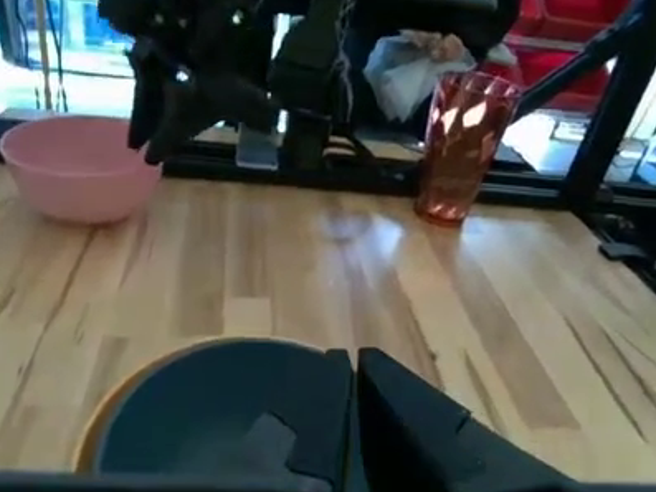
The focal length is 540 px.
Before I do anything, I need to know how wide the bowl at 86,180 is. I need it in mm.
About 126 mm, judging by the image.
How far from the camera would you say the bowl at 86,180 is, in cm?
Roughly 45.9 cm.
